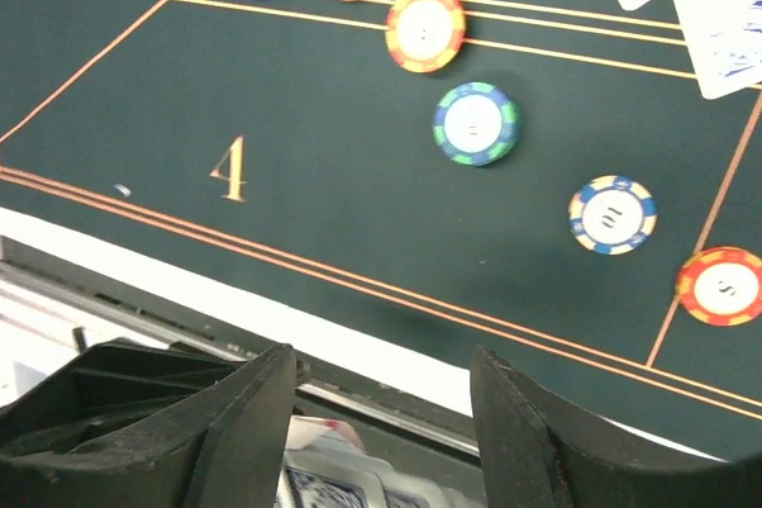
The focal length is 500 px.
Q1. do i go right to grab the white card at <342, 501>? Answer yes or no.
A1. no

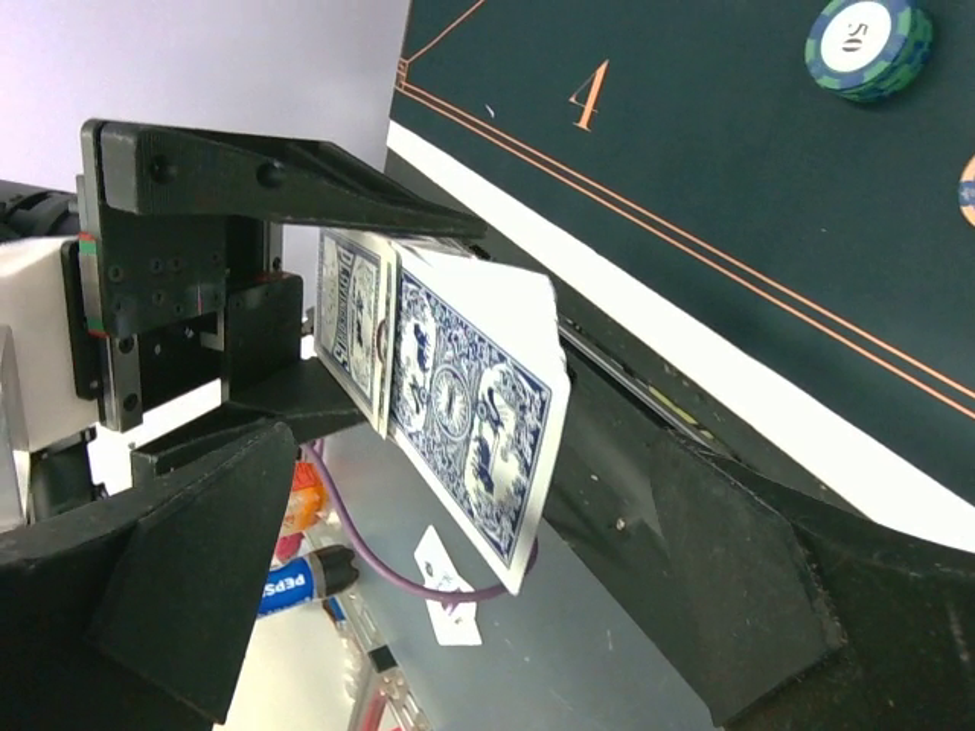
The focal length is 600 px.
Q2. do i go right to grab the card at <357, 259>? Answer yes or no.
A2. no

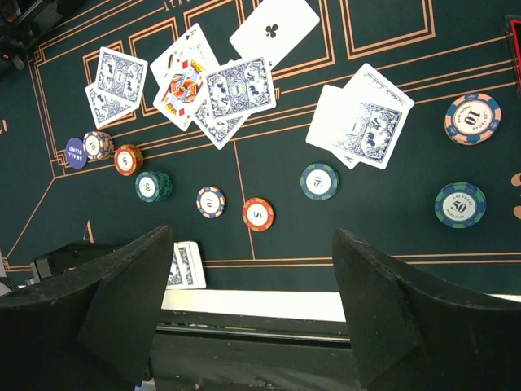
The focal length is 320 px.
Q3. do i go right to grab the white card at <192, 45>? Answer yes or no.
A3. no

